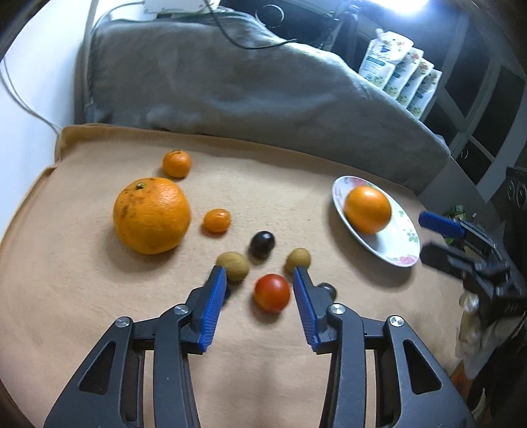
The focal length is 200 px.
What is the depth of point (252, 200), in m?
0.248
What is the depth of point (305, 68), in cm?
22.6
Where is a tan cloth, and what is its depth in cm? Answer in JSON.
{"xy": [99, 313], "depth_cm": 11.0}
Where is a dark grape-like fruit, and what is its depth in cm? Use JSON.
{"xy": [262, 244], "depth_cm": 18.8}
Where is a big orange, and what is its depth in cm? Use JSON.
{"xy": [152, 215], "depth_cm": 13.8}
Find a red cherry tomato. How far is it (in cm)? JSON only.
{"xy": [272, 292], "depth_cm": 15.1}
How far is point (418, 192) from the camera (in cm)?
46.7
